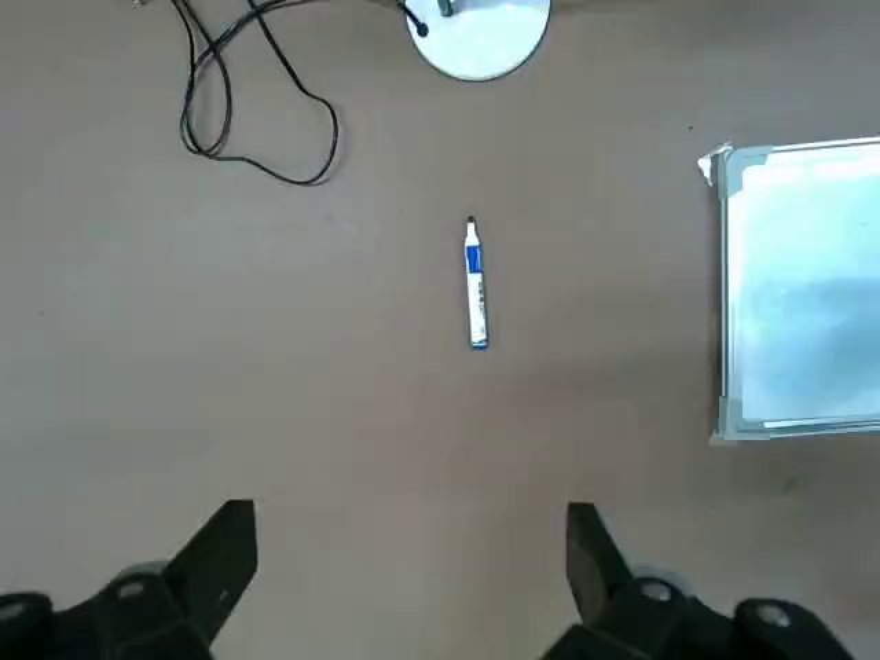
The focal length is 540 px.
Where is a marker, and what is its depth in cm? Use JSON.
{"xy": [475, 285], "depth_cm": 54.8}
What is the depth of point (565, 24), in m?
0.516
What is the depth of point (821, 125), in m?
0.518
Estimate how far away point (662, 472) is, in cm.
57.8
